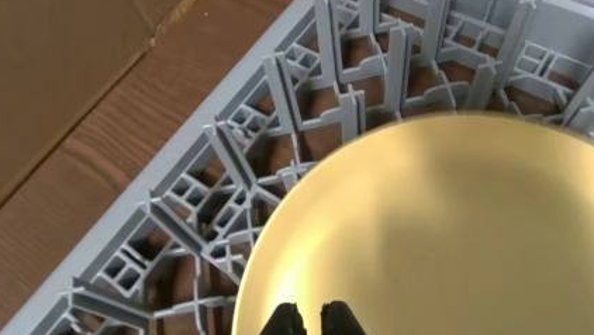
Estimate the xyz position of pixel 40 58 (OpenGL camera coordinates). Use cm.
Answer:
(-18.3, 7.8, -32.5)

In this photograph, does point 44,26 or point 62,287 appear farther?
point 44,26

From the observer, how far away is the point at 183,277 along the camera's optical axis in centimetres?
30.5

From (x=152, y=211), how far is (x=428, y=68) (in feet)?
0.746

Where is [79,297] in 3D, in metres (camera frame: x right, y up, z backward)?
(-0.132, -0.079, -0.279)

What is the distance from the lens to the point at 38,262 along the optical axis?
1.078 ft

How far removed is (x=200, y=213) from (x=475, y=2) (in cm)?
25.6

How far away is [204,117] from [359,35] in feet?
0.476

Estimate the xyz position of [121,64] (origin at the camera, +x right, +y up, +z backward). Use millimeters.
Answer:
(-151, 89, -394)

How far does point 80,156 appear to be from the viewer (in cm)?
36.6

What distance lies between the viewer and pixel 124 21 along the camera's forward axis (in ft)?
1.228

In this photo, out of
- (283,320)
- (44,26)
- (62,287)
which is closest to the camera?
(283,320)

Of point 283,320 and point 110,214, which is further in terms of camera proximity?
point 110,214

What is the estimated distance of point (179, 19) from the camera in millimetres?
419

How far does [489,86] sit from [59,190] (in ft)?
1.048

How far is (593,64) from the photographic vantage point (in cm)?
30.9

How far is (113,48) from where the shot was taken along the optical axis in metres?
0.378

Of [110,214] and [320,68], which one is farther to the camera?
[320,68]

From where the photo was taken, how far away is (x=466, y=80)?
343 millimetres

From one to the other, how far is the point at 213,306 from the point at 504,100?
24.6 cm

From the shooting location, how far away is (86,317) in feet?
0.963

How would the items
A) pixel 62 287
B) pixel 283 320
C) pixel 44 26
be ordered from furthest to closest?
1. pixel 44 26
2. pixel 62 287
3. pixel 283 320

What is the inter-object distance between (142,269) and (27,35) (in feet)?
0.578
